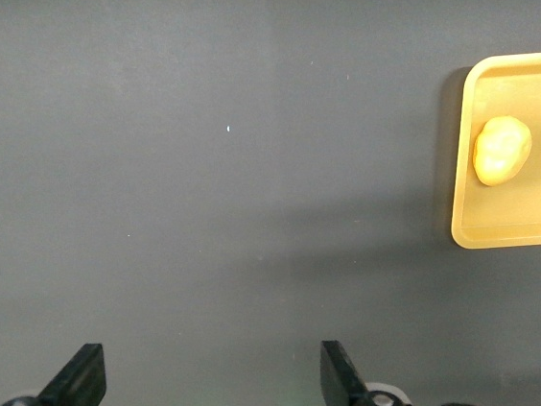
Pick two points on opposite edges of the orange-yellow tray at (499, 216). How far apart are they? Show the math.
Real size ~ 25.6 cm
Edges: (496, 57), (496, 246)
Size in pixels = 246 - 57 = 189 px
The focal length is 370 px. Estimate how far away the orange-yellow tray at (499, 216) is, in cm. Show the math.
Depth = focal length * real size / size in pixels = 370 * 25.6 / 189 = 50.1 cm
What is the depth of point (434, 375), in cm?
60.9
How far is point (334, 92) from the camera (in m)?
0.500
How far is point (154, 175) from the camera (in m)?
0.526
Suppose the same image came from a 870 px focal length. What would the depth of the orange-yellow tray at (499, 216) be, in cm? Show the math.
Depth = focal length * real size / size in pixels = 870 * 25.6 / 189 = 117.8 cm
